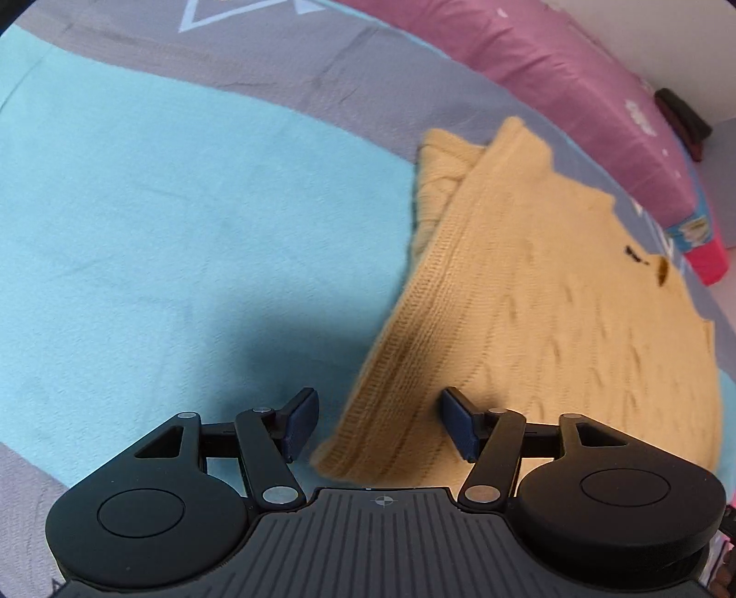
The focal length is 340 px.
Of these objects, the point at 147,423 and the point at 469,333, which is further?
the point at 469,333

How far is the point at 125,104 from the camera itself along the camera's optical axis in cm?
14.6

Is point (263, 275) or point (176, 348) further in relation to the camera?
point (263, 275)

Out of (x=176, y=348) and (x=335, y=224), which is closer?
(x=176, y=348)

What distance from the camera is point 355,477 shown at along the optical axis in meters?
0.147

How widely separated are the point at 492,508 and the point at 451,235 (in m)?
0.149

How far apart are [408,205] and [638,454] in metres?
0.183

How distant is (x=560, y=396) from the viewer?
0.202 m

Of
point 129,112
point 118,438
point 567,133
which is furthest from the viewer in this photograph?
point 567,133

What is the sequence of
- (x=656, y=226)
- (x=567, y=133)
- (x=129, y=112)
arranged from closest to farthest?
(x=129, y=112) < (x=656, y=226) < (x=567, y=133)

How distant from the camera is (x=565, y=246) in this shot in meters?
0.223

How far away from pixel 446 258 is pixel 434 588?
0.157 meters

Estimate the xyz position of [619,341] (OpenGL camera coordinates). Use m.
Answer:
(0.197, -0.024, -0.233)

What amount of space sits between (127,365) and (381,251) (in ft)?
0.494

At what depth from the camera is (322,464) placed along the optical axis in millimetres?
145

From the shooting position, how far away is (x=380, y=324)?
18.5cm

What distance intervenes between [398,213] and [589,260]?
16.1 cm

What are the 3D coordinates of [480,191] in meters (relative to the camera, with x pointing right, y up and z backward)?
(0.060, 0.074, -0.194)

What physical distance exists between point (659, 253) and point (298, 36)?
489mm

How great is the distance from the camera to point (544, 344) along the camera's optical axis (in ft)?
0.665

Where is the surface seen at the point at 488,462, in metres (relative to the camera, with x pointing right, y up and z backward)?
(0.025, -0.036, -0.073)

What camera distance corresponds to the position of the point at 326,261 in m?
0.180

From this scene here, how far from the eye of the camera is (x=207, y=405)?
0.144 metres
